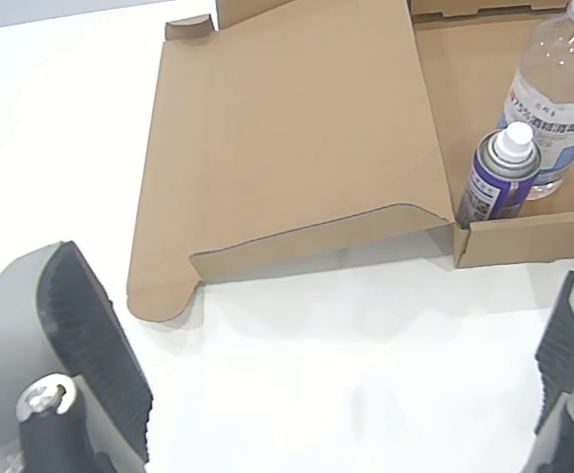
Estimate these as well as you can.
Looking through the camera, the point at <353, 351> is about 14.0 inches away.
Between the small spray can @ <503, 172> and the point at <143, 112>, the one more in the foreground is the small spray can @ <503, 172>.
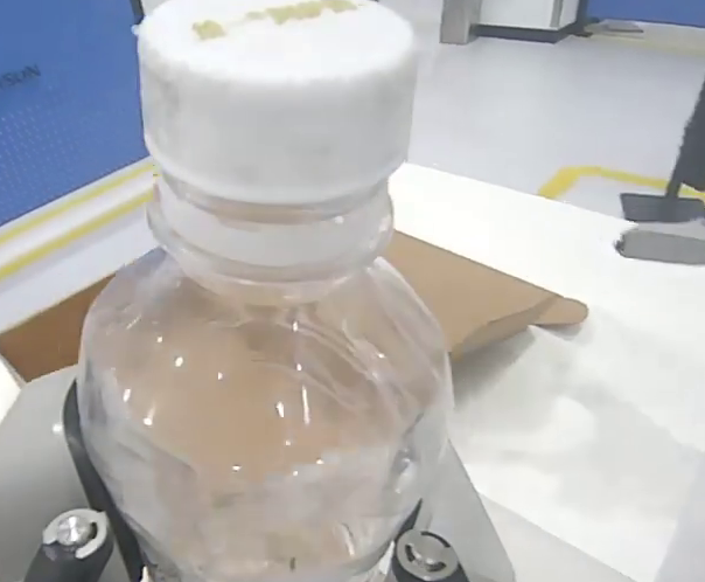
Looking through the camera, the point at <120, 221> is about 99.6 inches away.
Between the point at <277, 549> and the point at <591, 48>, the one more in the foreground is the point at <277, 549>.
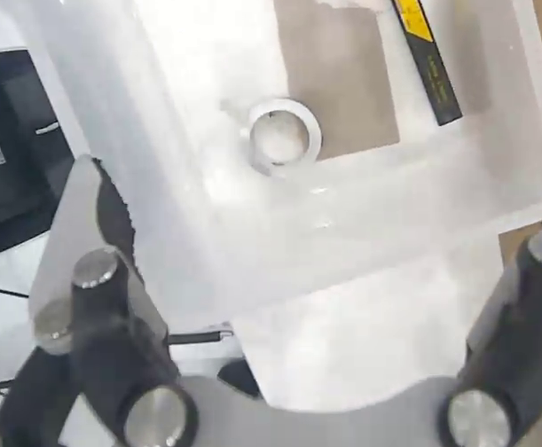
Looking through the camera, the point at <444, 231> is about 7.4 inches away.
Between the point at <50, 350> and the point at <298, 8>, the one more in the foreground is the point at <50, 350>.
